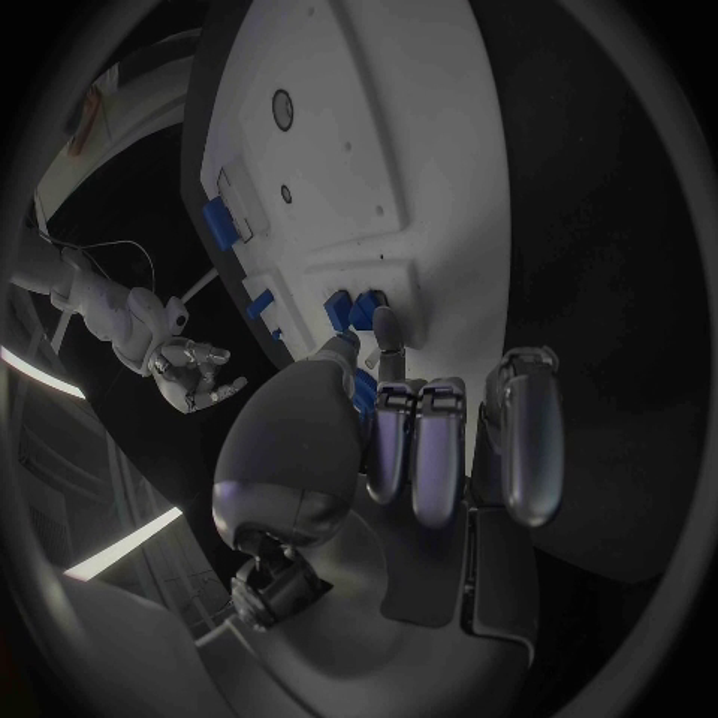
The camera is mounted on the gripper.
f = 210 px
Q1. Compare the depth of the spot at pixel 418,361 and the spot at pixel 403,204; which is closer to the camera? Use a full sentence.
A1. Comparing the spot at pixel 418,361 with the spot at pixel 403,204, the nearer to the camera is the spot at pixel 403,204.

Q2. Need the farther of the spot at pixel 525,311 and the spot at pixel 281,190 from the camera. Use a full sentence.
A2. For the spot at pixel 525,311 versus the spot at pixel 281,190, the deeper object is the spot at pixel 281,190.

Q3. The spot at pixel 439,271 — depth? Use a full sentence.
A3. In this image, the depth of the spot at pixel 439,271 is roughly 10.1 centimeters.

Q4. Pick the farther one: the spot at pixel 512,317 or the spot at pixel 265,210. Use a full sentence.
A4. Checking the spot at pixel 512,317 against the spot at pixel 265,210, the farther from the camera turns out to be the spot at pixel 265,210.

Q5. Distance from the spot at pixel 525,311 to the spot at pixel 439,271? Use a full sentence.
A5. Measured point to point, the spot at pixel 439,271 and the spot at pixel 525,311 are 5.1 centimeters apart.

